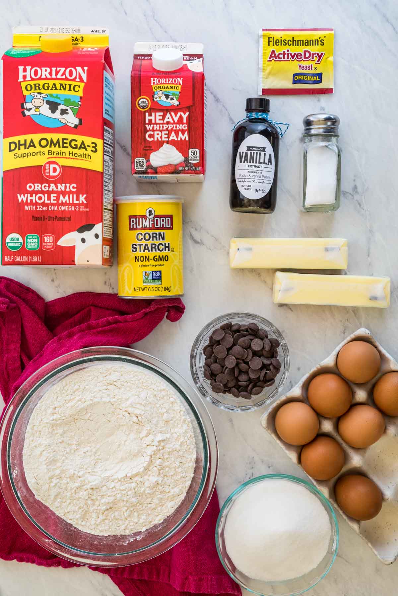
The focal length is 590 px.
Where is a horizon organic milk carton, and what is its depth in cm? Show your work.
Position in the image: (168, 112)
Opposite edges: (167, 43), (169, 181)
Apparent span = √((169 - 167)² + (181 - 43)²) = 138 px
True span ≈ 13.6 cm
Distance = focal length × true span / apparent span = 590 × 13.6 / 138 = 58.1 cm
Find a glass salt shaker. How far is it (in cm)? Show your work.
Position in the image: (321, 163)
Opposite edges: (321, 114), (321, 211)
Apparent span = 211 - 114 = 97 px
True span ≈ 10.2 cm
Distance = focal length × true span / apparent span = 590 × 10.2 / 97 = 62.0 cm
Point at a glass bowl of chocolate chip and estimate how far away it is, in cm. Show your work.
Position in the image: (240, 361)
Opposite edges: (211, 402), (268, 321)
Apparent span = √((268 - 211)² + (402 - 321)²) = 99 px
True span ≈ 10.2 cm
Distance = focal length × true span / apparent span = 590 × 10.2 / 99 = 60.8 cm
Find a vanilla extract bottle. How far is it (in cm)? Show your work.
Position in the image: (255, 159)
Opposite edges: (252, 213), (260, 97)
Apparent span = √((260 - 252)² + (213 - 97)²) = 116 px
True span ≈ 11.8 cm
Distance = focal length × true span / apparent span = 590 × 11.8 / 116 = 60.0 cm
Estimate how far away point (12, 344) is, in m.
0.62
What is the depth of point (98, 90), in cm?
56.2
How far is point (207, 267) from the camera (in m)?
0.64
